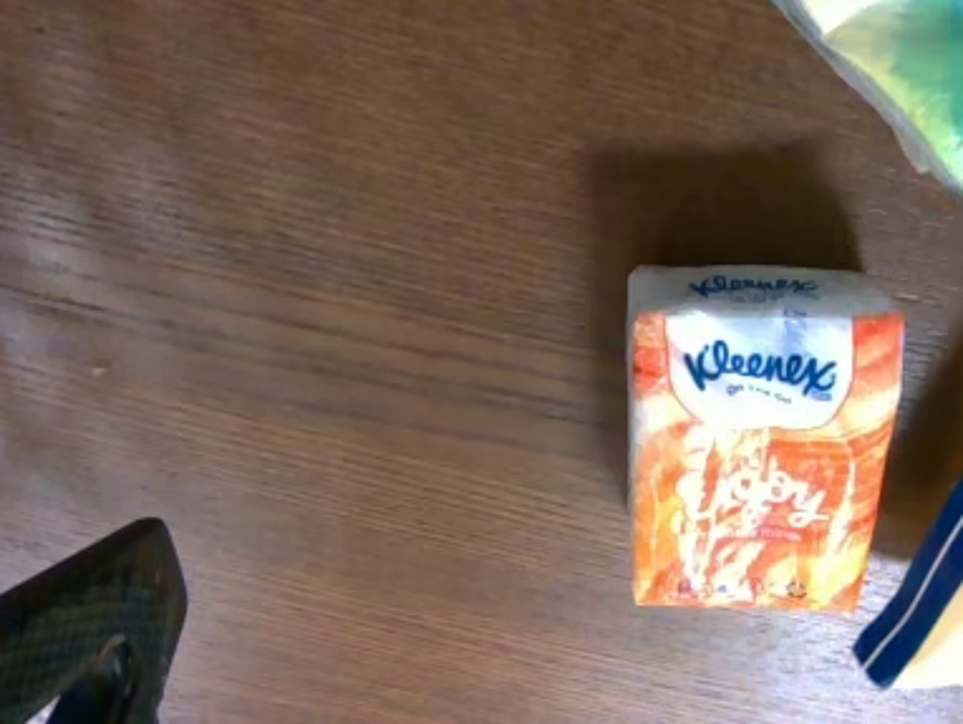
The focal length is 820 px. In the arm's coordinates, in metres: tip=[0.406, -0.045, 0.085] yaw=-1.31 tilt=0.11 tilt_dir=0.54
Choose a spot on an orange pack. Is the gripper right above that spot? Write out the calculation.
Orange pack: at (767, 344)
Where the gripper would land: (597, 278)
Offset right in the picture ≈ 0.033 m
Offset up in the picture ≈ -0.001 m
Picture right, in the arm's axes = (cos(yaw), sin(yaw)) = (cos(-1.31), sin(-1.31)) = (0.258, -0.966)
Picture up, in the arm's axes = (-sin(yaw), cos(yaw)) = (0.966, 0.258)
Move = offset right × picture right + offset up × picture up = 0.033 × (0.258, -0.966) + (-0.001) × (0.966, 0.258) = (0.008, -0.032) m
Target = tip + move = (0.406, -0.045) + (0.008, -0.032) = (0.414, -0.077) m
Distance to move = √(0.008² + (-0.032)²) = 0.033 m
Lined up (within 0.02 m)? 0.033 ≥ 0.02, so no
